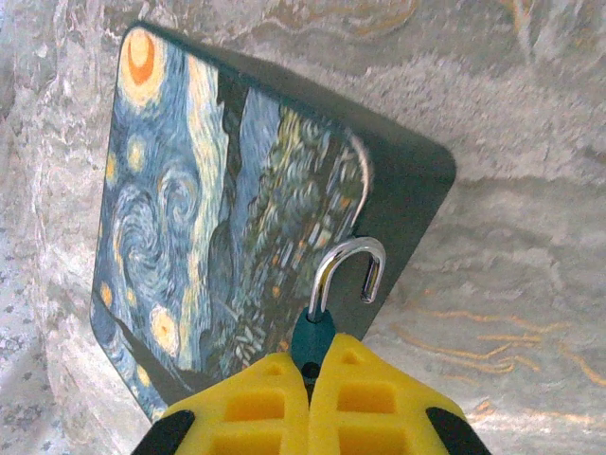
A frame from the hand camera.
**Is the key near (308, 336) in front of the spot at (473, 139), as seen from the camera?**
yes

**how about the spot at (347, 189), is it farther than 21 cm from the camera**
no

